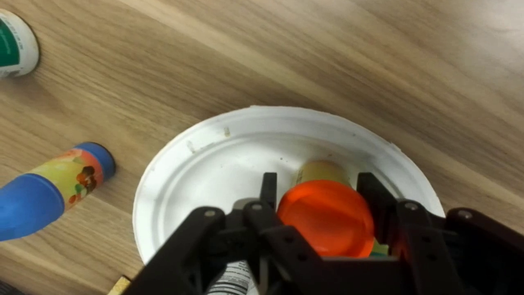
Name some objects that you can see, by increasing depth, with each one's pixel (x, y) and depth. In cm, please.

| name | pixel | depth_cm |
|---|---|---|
| blue and yellow bottle | [36, 198] | 16.7 |
| white and green bottle | [19, 53] | 18.6 |
| white oval plate | [220, 160] | 20.4 |

